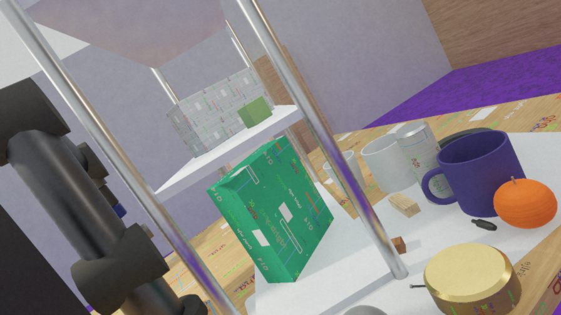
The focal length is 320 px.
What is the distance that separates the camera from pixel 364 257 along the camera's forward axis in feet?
1.557

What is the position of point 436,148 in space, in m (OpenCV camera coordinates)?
(0.238, -0.014, 0.485)

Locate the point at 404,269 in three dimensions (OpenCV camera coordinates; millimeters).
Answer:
(161, 146, 411)

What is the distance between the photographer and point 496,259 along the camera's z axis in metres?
0.318

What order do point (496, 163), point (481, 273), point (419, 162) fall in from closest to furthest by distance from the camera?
point (481, 273)
point (496, 163)
point (419, 162)

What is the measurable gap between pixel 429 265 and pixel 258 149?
36.0 centimetres

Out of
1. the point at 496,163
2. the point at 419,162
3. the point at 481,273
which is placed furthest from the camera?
the point at 419,162

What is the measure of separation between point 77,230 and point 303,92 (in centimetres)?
43.0

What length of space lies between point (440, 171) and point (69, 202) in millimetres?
575

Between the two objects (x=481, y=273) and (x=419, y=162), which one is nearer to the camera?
(x=481, y=273)

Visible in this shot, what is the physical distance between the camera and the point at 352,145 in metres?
1.081

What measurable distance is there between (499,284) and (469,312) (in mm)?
39

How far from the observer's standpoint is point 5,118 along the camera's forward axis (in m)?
0.486

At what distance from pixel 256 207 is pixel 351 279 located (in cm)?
17.5

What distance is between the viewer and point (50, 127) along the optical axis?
0.524 m

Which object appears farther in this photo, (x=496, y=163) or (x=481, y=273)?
(x=496, y=163)

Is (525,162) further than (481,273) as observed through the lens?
Yes

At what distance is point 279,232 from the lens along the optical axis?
520mm

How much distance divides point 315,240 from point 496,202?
0.970 feet

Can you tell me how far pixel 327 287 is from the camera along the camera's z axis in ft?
1.506

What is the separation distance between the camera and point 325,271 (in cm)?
49.5

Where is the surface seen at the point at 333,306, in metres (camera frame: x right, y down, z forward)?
(0.070, 0.198, 0.419)

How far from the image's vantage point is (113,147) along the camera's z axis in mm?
352
